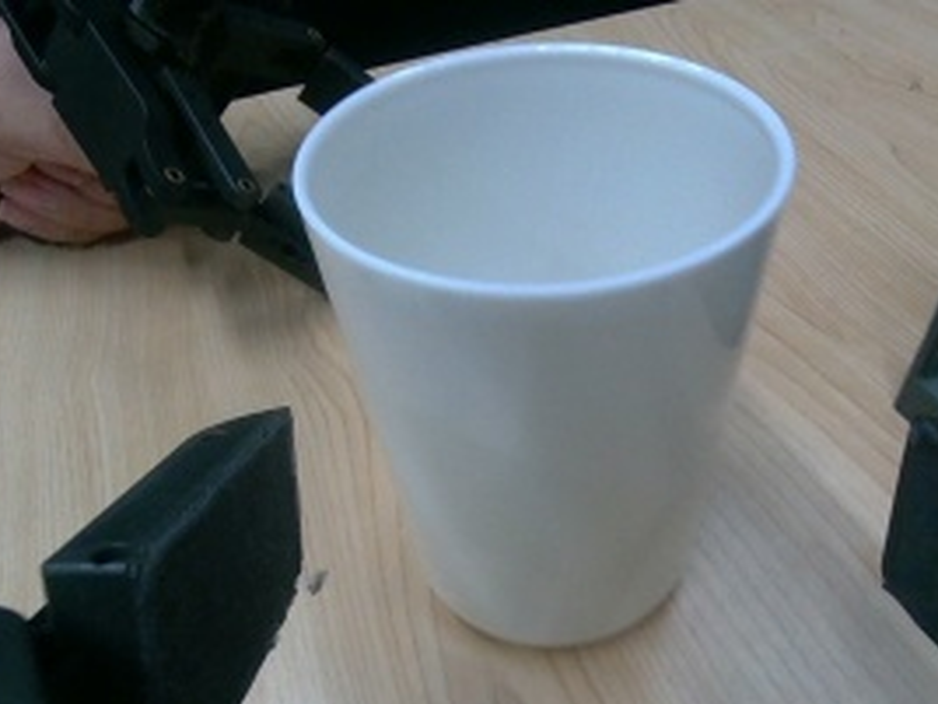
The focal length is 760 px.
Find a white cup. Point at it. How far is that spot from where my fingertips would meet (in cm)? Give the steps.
Where the fingertips would meet: at (577, 464), depth: about 11.2 cm
White cup: at (540, 183), depth: about 15.0 cm
Ahead = object depth - fingertip depth = 15.0 - 11.2 = 3.8 cm
Right of the fingertips: about -0.4 cm
Down from the fingertips: about -5.3 cm
Distance = sqrt(ahead^2 + right^2 + down^2) = sqrt(3.8^2 + (-0.4)^2 + (-5.3)^2) = 6.5 cm
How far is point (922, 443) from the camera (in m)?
0.087
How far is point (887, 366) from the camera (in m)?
0.220
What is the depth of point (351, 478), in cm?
20.2
